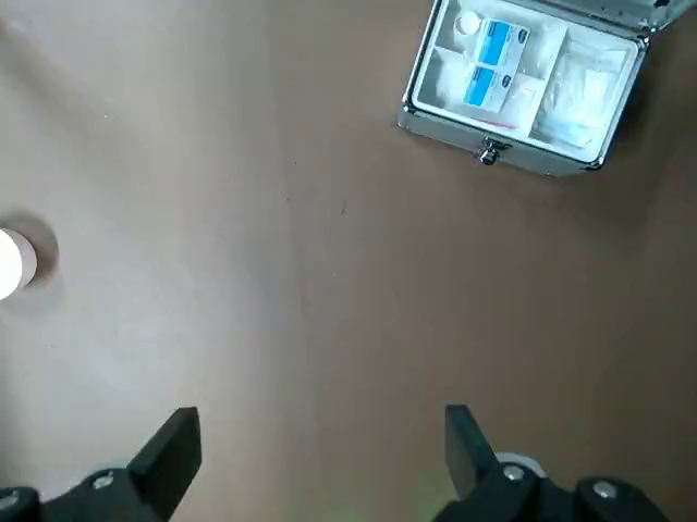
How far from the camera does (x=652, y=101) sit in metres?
0.585

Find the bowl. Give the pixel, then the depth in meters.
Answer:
(14, 263), 0.653 meters

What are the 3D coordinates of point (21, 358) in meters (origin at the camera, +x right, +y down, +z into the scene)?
(-0.545, 0.159, 0.693)

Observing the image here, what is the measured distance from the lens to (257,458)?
69.0 cm

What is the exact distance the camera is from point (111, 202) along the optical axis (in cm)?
65.0

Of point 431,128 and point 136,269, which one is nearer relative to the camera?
point 431,128

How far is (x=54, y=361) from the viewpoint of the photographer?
2.264 feet

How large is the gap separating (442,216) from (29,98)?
0.649 meters

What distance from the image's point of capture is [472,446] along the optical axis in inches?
4.33

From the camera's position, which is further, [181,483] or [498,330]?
[498,330]

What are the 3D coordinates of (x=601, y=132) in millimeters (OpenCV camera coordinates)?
(298, -155, 496)

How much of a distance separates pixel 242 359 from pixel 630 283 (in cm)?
60.0

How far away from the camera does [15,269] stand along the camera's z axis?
653 millimetres

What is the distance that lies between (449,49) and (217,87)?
335 millimetres

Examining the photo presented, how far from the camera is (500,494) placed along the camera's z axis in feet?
0.291

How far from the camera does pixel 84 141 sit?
640 mm

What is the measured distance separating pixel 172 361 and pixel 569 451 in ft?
2.116

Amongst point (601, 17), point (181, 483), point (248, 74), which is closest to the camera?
point (181, 483)
